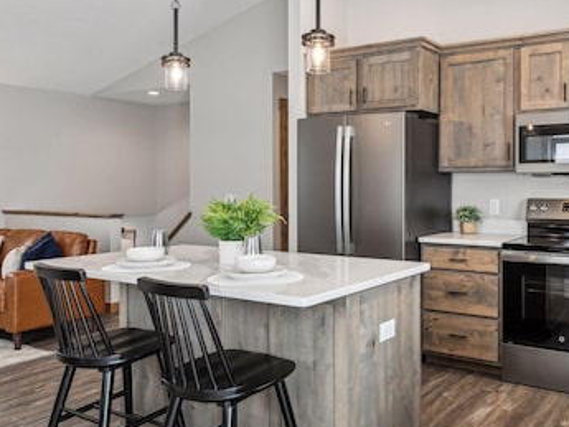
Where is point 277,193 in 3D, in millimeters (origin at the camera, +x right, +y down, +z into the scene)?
(-53, -198, 6081)

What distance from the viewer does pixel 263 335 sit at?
259cm

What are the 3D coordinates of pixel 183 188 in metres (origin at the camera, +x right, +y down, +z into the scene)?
(-1.36, -0.35, 8.64)

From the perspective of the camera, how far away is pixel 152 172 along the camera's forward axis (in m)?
8.78

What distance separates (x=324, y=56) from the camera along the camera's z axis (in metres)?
2.63

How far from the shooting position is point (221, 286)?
223 cm

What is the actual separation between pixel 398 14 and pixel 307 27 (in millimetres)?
776

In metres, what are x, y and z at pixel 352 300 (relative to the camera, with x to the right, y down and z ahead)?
(0.26, 0.33, 2.35)

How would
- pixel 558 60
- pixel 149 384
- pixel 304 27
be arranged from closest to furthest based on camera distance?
1. pixel 149 384
2. pixel 558 60
3. pixel 304 27

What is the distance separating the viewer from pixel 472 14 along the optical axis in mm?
4544

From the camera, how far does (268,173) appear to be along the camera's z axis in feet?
19.7

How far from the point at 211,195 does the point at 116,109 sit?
255cm

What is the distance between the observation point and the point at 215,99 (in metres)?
6.47

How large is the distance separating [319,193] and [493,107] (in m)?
1.40

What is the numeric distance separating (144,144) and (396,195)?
5.32 m

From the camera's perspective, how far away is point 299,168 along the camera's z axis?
4711 mm

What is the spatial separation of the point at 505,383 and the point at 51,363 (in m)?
3.19

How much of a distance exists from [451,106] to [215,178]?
286 cm

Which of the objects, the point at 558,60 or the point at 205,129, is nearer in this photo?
the point at 558,60

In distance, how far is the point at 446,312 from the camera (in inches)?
160

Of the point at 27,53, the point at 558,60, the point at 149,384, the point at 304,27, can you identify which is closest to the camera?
the point at 149,384

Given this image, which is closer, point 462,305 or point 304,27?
point 462,305

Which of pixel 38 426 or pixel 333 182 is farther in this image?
pixel 333 182
